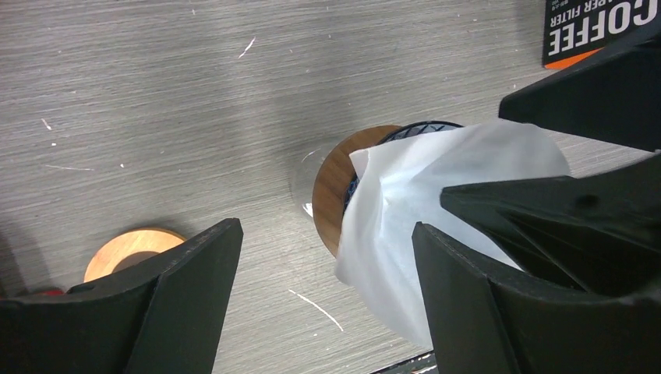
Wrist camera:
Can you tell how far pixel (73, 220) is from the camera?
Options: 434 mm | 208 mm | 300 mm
300 mm
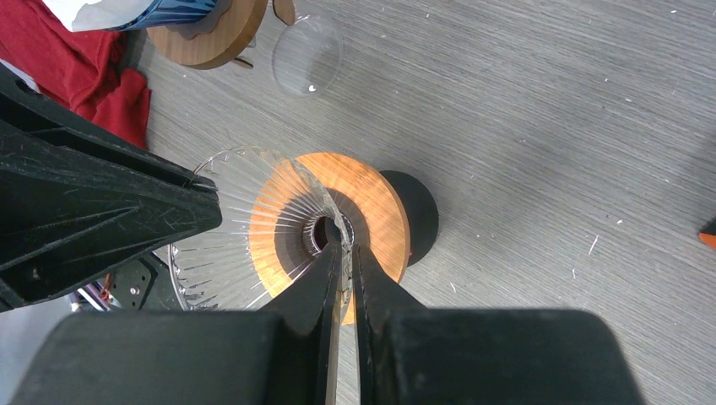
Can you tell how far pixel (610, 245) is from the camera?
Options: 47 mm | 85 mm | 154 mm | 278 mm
278 mm
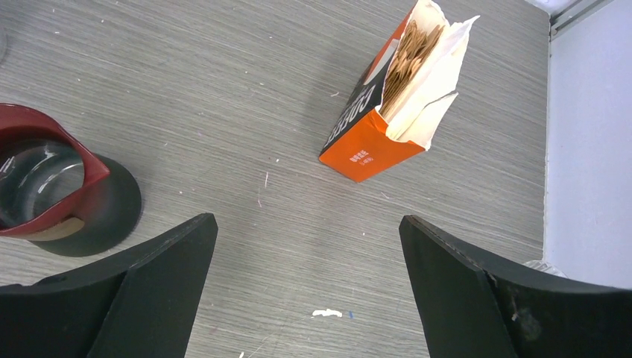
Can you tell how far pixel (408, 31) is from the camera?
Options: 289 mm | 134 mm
289 mm
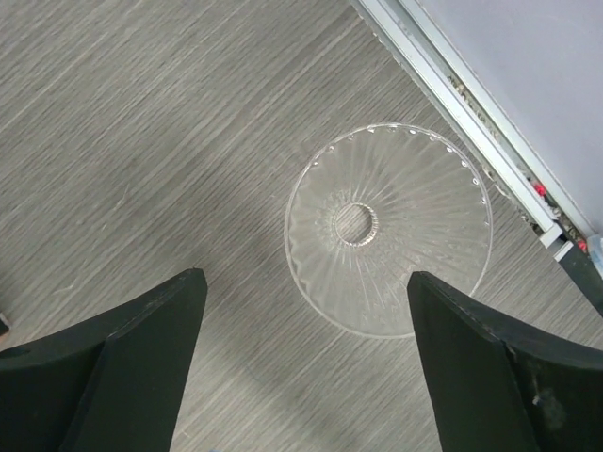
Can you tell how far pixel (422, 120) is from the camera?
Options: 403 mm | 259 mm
259 mm
